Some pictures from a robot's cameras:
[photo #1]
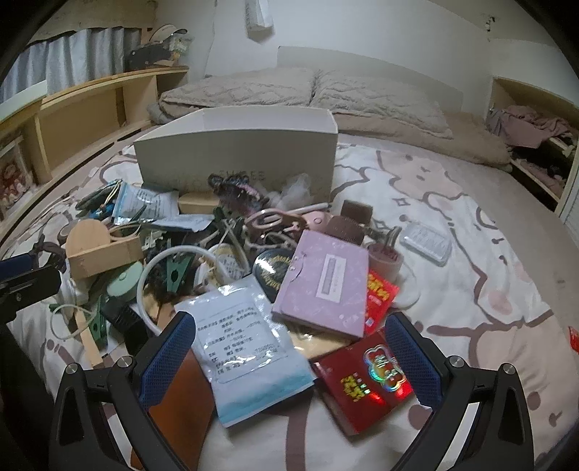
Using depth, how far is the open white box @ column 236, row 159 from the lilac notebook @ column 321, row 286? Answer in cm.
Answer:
20.2 cm
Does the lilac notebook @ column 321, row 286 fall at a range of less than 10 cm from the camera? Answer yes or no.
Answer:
No
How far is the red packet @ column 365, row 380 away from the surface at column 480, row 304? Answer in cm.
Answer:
19.7 cm
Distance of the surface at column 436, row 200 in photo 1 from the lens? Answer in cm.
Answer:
37.2 cm
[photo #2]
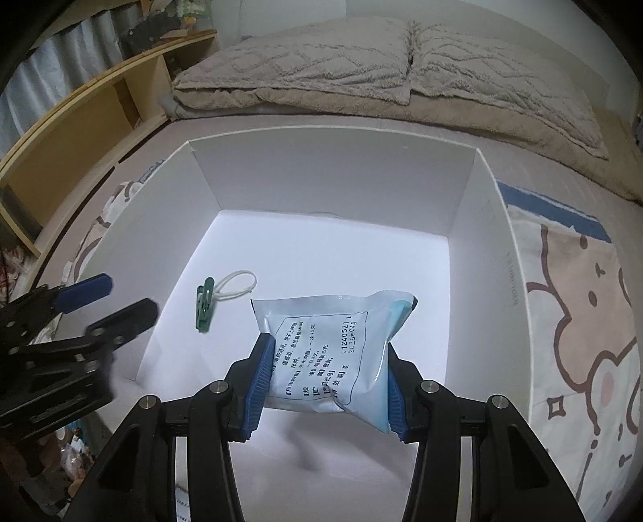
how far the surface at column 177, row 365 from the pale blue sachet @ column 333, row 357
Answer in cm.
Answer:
19.3 cm
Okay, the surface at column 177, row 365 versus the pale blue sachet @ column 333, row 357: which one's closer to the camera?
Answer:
The pale blue sachet @ column 333, row 357
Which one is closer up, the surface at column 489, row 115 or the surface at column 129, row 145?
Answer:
The surface at column 489, row 115
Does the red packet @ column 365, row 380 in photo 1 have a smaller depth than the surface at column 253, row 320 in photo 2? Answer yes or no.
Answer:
Yes
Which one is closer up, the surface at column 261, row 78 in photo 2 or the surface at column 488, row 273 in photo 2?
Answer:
The surface at column 488, row 273 in photo 2
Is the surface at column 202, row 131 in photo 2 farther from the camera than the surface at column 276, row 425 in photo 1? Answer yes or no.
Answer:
Yes
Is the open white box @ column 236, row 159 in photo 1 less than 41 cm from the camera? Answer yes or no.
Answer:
Yes
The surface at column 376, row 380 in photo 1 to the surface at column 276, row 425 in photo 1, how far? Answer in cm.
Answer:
7.2 cm
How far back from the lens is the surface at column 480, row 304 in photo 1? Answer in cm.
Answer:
19.3 cm
